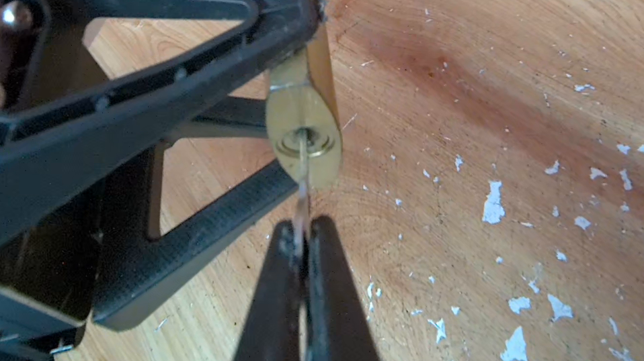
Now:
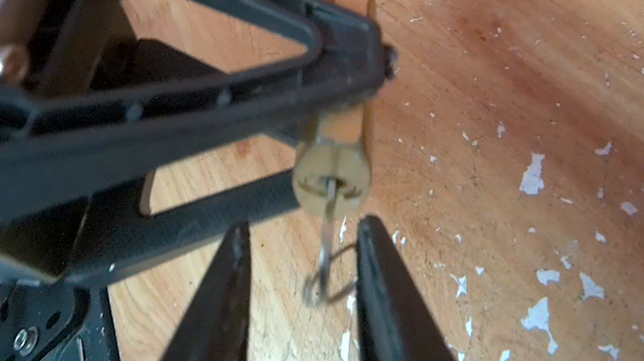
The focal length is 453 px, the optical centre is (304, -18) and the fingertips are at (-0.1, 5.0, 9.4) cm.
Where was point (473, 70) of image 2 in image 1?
[426, 107]
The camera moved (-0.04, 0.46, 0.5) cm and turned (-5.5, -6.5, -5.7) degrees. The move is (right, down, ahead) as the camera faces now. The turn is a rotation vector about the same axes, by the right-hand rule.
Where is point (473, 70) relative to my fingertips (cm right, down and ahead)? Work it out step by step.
Same point in image 1: (426, 107)
Lens distortion: small
Corrected for the turn = (426, 107) rotated by (5.5, 6.5, 5.7) degrees = (468, 79)
Disparity in y = 79 − 70 = 9 px, too small to triangulate
Depth ≈ 26.0 cm
Right of the camera ≈ 9.7 cm
Down from the camera ≈ 4.8 cm
From the fingertips = (right, down, depth) − fingertips = (9.7, 4.8, 26.0) − (-0.1, 5.0, 9.4) = (9.8, -0.2, 16.6) cm
Between the fingers? no
